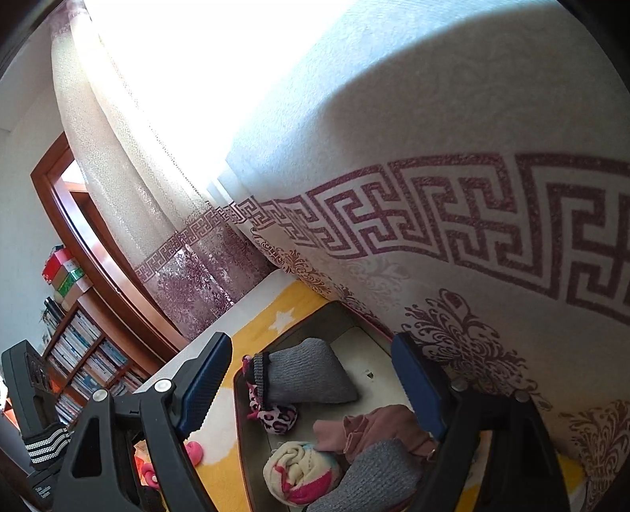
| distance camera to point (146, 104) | 441 millimetres |
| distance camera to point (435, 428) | 59 millimetres |
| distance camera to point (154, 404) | 56 millimetres |
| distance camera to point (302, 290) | 487 millimetres |
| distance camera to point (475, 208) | 67 millimetres |
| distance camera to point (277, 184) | 141 millimetres |
